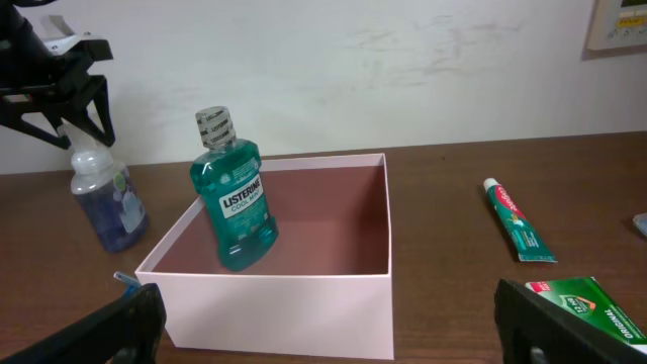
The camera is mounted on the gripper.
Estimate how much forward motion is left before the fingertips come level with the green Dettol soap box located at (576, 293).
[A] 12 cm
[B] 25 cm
A
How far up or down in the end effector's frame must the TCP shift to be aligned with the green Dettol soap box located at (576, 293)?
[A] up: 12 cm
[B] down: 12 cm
B
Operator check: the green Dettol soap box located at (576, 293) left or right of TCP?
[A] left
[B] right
B
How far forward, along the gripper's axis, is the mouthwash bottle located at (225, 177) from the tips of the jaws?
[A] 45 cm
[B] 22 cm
B
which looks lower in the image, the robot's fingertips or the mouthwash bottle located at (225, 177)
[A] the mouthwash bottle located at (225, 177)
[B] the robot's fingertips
B
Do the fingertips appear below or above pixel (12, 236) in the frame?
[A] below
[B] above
A
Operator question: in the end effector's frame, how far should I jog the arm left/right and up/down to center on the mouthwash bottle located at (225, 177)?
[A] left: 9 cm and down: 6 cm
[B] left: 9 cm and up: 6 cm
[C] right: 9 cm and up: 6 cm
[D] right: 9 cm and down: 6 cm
A
